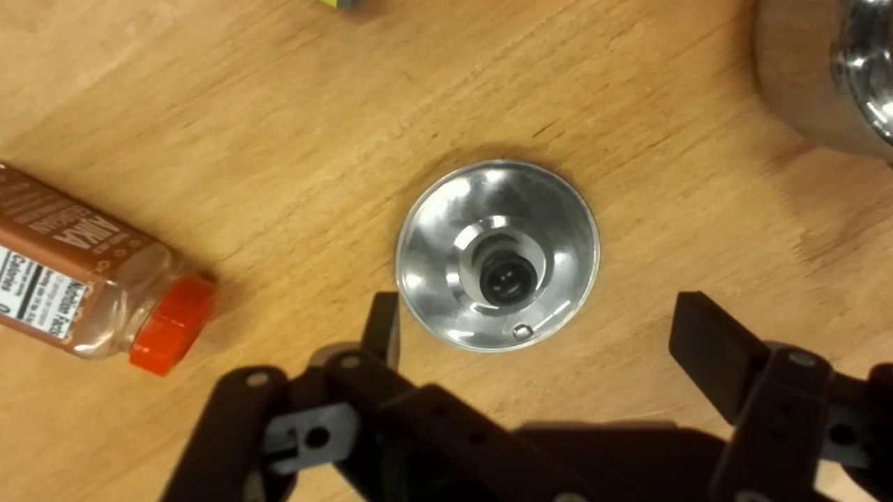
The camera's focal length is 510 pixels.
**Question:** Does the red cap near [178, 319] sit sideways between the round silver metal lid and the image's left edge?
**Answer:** yes

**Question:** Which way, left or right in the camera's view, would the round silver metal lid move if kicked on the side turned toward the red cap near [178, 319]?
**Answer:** right

